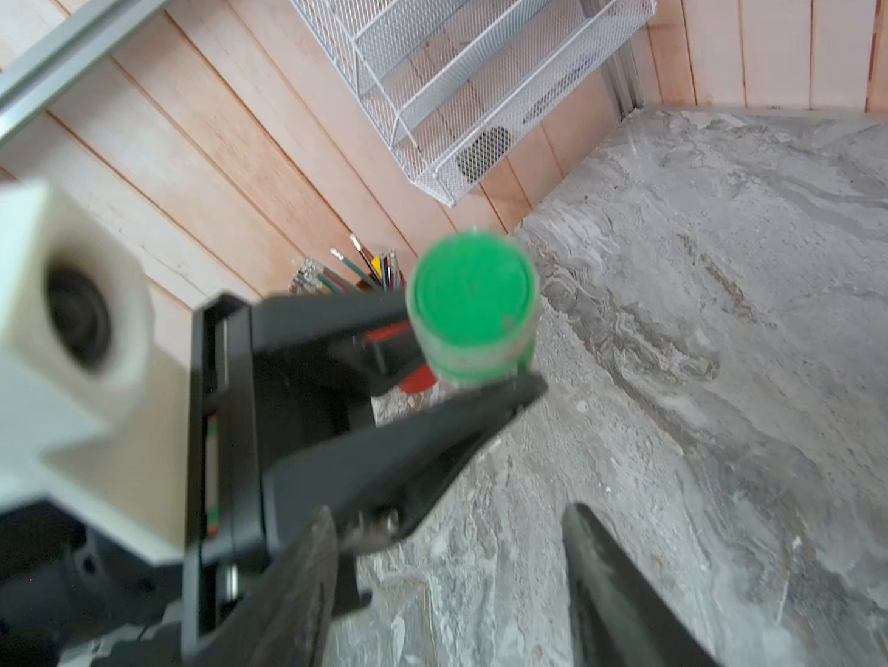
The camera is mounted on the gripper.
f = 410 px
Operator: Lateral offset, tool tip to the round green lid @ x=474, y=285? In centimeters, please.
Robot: 0.4 right
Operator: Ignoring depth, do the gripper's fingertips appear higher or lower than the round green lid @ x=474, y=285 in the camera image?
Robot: lower
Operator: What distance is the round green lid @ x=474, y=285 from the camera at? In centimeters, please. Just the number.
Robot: 10.2
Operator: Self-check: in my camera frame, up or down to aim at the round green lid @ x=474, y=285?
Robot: up
